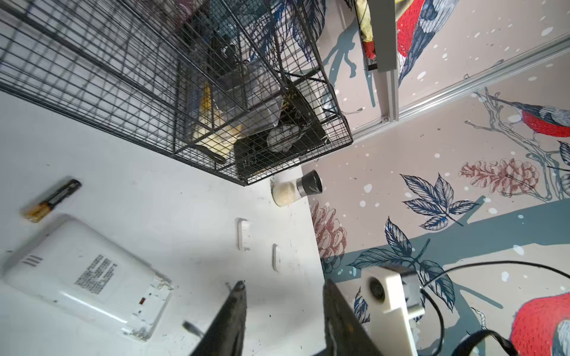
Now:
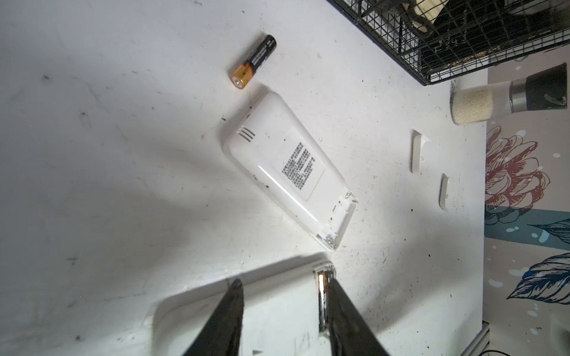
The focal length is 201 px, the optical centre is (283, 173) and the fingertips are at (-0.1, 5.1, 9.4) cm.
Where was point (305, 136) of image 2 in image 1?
[108, 248]
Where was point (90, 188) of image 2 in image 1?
out of view
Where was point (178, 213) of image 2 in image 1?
out of view
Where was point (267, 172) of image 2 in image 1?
[55, 289]
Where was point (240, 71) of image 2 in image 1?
[34, 211]
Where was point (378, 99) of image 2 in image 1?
[198, 203]
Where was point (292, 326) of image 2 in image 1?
out of view
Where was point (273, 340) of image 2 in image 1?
out of view
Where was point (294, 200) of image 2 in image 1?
[89, 306]
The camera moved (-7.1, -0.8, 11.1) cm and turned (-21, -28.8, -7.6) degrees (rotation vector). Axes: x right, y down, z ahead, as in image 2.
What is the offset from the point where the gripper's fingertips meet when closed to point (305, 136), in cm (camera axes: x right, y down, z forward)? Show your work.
Match in image 1: (108, 248)
Lens distortion: small
Without the rotation = (108, 248) rotated by (21, 28.8, 7.6) degrees = (241, 151)
Parallax in x = 241 - 305 = -64 px
Pixels from centre = 241 - 283 = -42 px
Depth = (focal length · move right - pixels from centre · move ahead) / parallax = (201 · (-7.1) - (-42) · 11.1) / (-64) = (-1427.1 - (-466.2)) / (-64) = -960.9 / (-64) = 15.0 cm
Right of the camera ≈ 1.6 cm
Down from the camera ≈ -2.6 cm
Offset = (right, down, depth) - fingertips = (1.6, -2.6, 15.0) - (-0.1, 5.1, 9.4) = (1.7, -7.7, 5.6) cm
Between the fingers? no
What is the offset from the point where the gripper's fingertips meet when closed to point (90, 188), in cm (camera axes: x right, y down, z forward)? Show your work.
Match in image 1: out of view, so can't triangulate
Depth ≈ 9.2 cm
Right of the camera = (x - centre x) · depth / focal length = (90 - 283) · 9.2 / 201 = -8.8 cm
Down from the camera = (y - centre y) · depth / focal length = (188 - 173) · 9.2 / 201 = 0.7 cm
Offset = (right, down, depth) - fingertips = (-8.8, 0.7, 9.2) - (-0.1, 5.1, 9.4) = (-8.7, -4.4, -0.2) cm
Between the fingers? no
